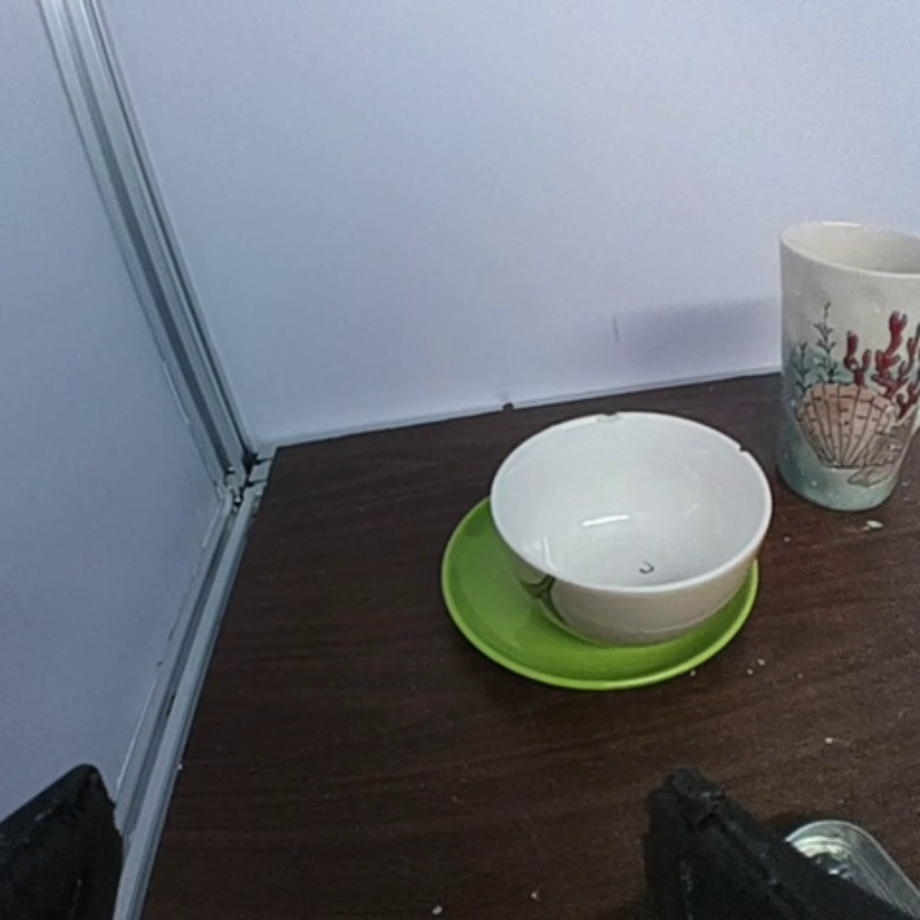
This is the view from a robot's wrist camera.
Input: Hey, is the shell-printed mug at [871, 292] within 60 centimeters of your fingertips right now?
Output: yes
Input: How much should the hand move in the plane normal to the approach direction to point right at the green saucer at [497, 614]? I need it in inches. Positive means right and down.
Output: +2.1, +3.5
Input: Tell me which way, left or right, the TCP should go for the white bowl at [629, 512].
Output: right
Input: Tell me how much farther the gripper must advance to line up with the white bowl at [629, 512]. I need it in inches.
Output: 7.9
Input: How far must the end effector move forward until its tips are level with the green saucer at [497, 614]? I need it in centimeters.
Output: 17.5
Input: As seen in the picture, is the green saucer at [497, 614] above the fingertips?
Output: yes
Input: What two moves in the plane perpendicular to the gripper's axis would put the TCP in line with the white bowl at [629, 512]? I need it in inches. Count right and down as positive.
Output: +4.7, +2.0
